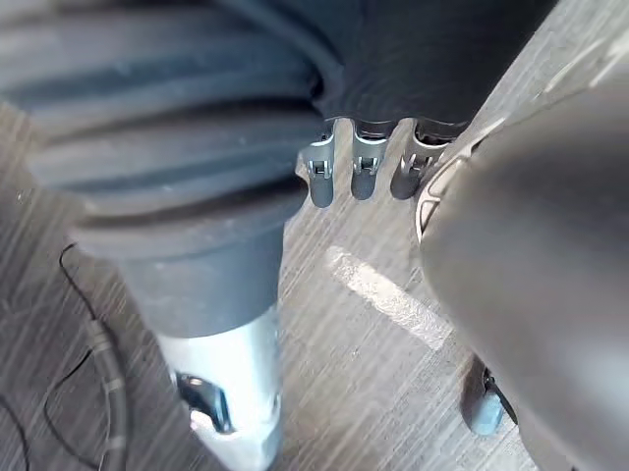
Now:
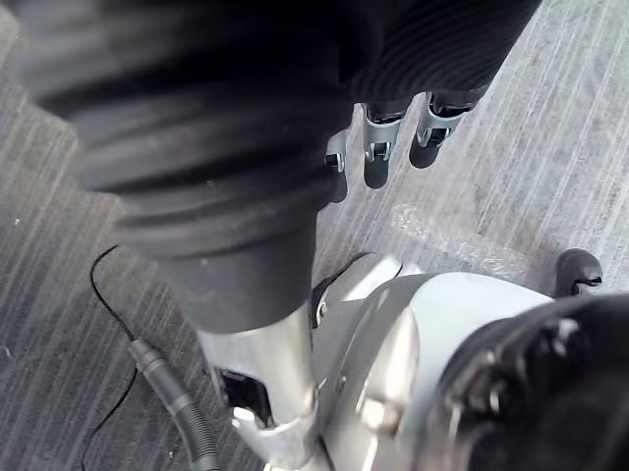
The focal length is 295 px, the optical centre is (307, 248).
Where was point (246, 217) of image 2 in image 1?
moved
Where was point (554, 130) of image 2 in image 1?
hidden
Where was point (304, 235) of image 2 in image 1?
on the gripper
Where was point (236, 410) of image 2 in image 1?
on the gripper
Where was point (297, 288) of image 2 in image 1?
on the gripper
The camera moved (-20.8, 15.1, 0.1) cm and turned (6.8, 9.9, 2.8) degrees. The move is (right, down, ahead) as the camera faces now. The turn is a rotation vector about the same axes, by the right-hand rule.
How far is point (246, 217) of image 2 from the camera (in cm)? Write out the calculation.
Match in image 1: it moved, so can't triangulate
Depth by eye ≈ 5.4 cm
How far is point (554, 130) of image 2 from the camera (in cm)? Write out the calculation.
Match in image 1: hidden, so can't triangulate
Depth by eye ≈ 60.9 cm
